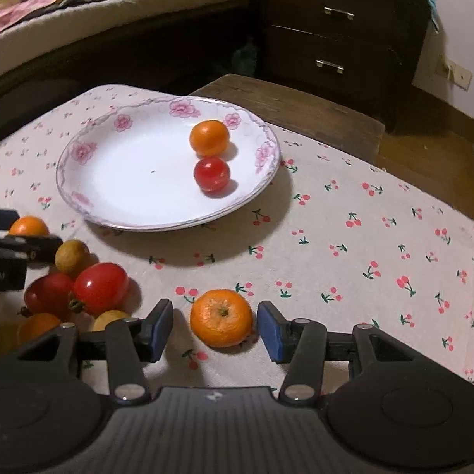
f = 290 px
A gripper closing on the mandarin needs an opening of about 3.5cm.
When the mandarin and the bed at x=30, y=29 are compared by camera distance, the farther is the bed.
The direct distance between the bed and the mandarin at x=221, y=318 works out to 45.3cm.
